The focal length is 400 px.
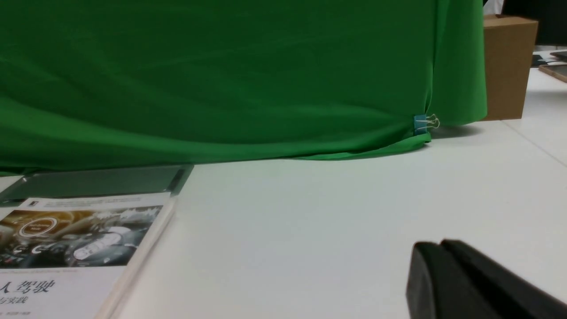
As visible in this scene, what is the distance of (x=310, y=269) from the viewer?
39.6cm

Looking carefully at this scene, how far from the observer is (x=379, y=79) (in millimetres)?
601

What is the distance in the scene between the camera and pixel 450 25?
1.880 feet

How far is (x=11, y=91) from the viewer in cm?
62.4

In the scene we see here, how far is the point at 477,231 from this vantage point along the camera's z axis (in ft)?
1.409

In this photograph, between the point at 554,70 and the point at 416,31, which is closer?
the point at 416,31

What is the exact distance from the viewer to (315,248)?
42.6cm

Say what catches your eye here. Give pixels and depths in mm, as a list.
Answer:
- cardboard box (507, 67): 675 mm

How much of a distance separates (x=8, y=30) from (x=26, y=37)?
0.027 metres

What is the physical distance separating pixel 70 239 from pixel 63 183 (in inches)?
8.94

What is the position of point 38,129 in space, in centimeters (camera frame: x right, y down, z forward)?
(-40.1, -5.9, 63.8)

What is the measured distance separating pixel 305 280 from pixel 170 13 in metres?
0.406

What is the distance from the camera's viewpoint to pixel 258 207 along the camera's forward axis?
1.687ft

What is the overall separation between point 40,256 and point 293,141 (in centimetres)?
37.7

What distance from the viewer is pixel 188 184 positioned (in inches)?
23.34

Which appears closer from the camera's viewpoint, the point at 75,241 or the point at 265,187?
the point at 75,241

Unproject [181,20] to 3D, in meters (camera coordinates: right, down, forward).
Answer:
(-0.153, -0.204, 0.561)

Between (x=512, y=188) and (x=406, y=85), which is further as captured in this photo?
(x=406, y=85)
